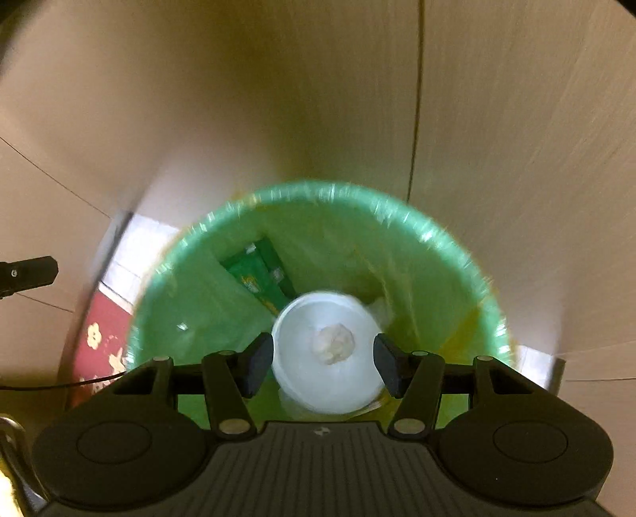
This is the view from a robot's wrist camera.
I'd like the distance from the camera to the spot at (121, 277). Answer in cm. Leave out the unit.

79.9

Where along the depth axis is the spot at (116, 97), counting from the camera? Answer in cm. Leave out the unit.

17.7

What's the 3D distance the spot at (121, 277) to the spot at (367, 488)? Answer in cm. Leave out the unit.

100.4

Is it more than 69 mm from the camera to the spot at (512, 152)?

Yes.

